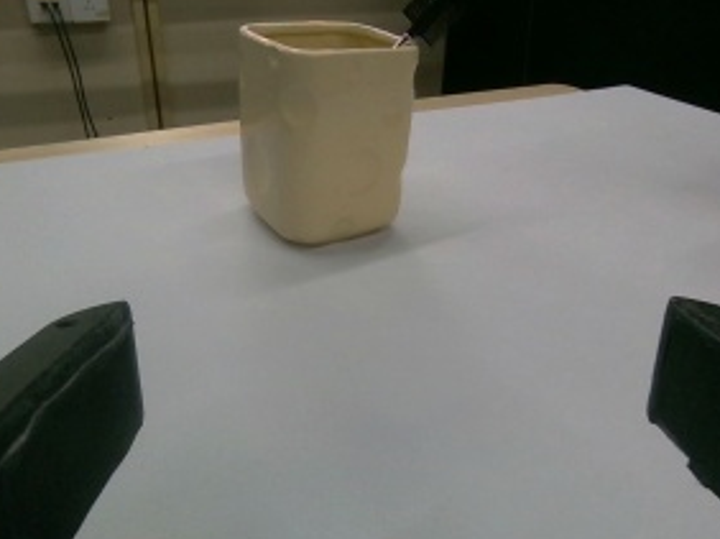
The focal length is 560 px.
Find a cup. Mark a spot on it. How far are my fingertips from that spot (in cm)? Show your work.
Where the fingertips would meet: pixel (387, 323), depth ≈ 11.4 cm
Cup: pixel (325, 85), depth ≈ 26.8 cm
Ahead = object depth - fingertip depth = 26.8 - 11.4 = 15.4 cm
Right of the fingertips ≈ -1.7 cm
Down from the fingertips ≈ -10.5 cm
Total distance = √(ahead² + right² + down²) = √(15.4² + (-1.7)² + (-10.5)²) = 18.7 cm
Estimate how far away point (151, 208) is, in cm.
35.8
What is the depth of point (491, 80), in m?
1.526
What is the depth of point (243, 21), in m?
1.507
